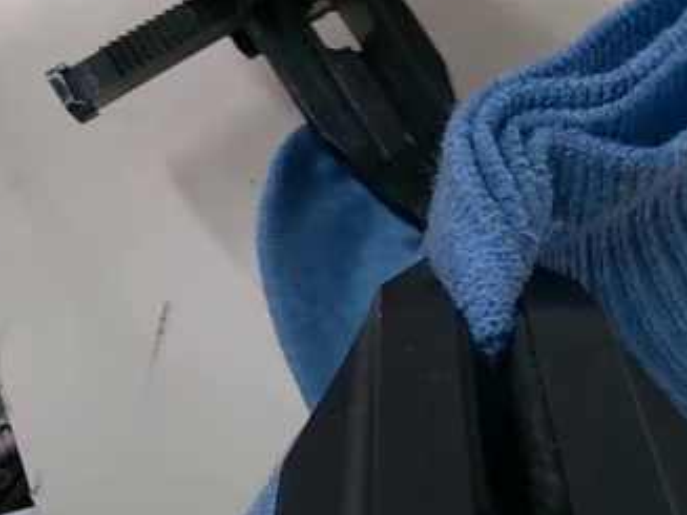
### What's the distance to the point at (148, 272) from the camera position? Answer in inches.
8.0

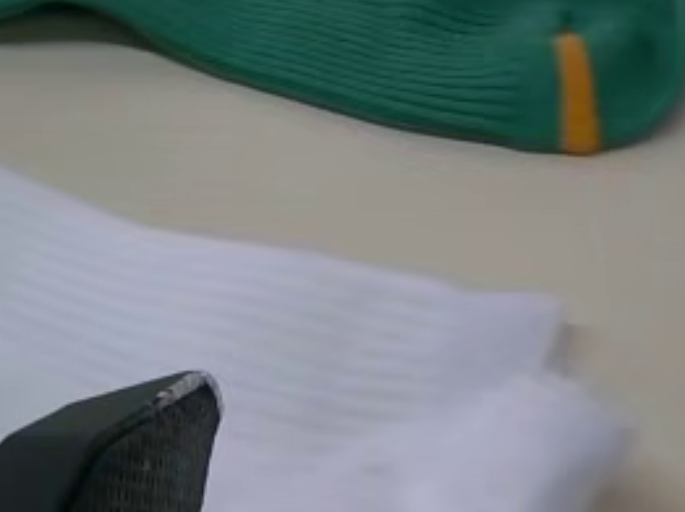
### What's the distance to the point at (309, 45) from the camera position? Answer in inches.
9.3

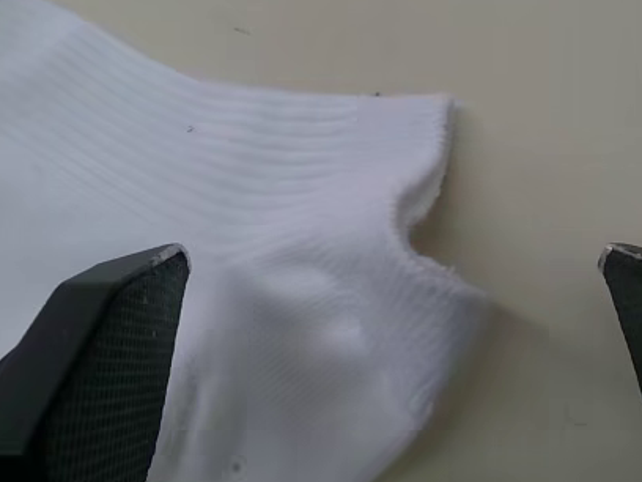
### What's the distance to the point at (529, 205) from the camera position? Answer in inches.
4.2

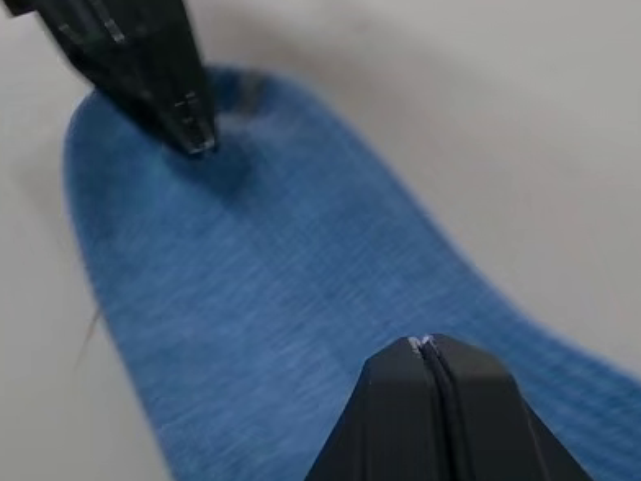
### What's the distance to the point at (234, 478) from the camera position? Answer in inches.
4.4

